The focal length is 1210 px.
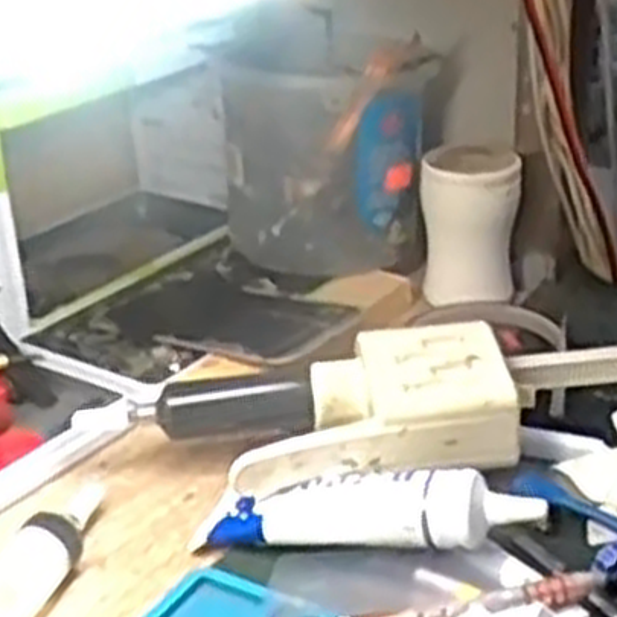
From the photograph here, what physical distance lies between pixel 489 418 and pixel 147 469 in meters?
0.16

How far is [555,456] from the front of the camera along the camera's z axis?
0.53 metres

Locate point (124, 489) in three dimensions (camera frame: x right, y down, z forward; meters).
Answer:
(-0.079, 0.078, 0.536)

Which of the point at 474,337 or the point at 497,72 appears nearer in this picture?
the point at 474,337

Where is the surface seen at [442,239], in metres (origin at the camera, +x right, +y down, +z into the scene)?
(0.074, -0.038, 0.666)

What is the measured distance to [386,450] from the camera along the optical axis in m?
0.49

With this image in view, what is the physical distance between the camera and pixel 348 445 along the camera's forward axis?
1.601 feet

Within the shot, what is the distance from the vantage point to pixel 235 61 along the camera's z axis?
64.9 cm

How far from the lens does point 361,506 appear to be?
47.3cm

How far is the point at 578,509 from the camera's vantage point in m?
0.47

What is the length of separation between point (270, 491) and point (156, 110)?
38.1cm

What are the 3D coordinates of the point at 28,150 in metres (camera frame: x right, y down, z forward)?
(-0.187, -0.107, 0.836)

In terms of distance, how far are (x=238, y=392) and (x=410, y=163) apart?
211mm

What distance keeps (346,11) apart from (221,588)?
40.4cm

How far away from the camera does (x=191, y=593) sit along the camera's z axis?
45.4cm

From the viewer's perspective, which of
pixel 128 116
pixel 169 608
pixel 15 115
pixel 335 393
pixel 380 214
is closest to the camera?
pixel 169 608

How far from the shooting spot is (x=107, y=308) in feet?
2.20

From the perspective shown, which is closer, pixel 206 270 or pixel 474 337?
pixel 474 337

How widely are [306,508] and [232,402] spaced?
63mm

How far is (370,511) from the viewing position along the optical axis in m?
0.47

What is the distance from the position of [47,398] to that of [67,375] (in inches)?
0.56

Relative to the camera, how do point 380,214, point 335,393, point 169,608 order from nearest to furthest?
1. point 169,608
2. point 335,393
3. point 380,214

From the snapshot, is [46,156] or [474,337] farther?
[46,156]
